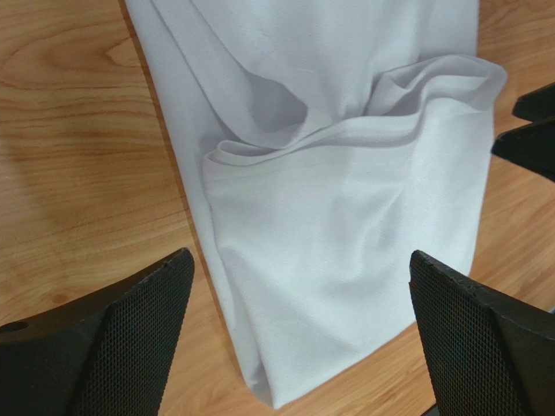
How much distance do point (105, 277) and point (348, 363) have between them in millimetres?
177

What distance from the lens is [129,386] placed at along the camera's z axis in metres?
0.098

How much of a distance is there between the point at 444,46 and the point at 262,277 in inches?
7.34

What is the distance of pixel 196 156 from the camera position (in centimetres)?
18.3

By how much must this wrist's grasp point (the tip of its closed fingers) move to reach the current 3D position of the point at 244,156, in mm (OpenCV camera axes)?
(-25, -46, 37)

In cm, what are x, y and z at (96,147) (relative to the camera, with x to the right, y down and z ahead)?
(-7.7, -2.6, 16.5)

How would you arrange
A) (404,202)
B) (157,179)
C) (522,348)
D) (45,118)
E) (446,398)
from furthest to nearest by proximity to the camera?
1. (404,202)
2. (157,179)
3. (45,118)
4. (446,398)
5. (522,348)

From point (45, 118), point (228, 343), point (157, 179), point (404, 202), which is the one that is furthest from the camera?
point (404, 202)

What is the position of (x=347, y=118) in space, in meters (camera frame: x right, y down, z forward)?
(0.039, -0.050, 0.209)

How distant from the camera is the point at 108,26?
0.155 metres

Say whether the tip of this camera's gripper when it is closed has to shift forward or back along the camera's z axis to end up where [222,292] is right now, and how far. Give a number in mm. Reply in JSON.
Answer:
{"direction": "forward", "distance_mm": 61}

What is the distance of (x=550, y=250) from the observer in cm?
40.4

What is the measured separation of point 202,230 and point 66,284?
0.214 feet

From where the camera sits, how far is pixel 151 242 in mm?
188

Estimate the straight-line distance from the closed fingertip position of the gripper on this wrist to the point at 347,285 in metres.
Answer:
0.112

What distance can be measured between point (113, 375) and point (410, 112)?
0.667 feet

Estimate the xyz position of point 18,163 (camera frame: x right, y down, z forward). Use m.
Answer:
(-0.102, -0.017, 0.154)

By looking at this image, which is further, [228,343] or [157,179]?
[228,343]

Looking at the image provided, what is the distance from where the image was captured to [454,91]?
23.3cm

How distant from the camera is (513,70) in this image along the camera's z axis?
0.281 m

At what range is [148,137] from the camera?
174mm

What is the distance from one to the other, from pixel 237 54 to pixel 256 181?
0.061m

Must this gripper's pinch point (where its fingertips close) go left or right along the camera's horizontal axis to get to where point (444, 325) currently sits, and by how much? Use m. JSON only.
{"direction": "right", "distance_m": 0.041}

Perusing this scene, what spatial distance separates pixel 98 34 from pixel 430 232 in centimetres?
23.7

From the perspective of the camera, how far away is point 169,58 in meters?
0.166

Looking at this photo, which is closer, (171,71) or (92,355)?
(92,355)

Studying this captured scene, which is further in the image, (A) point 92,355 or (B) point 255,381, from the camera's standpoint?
(B) point 255,381
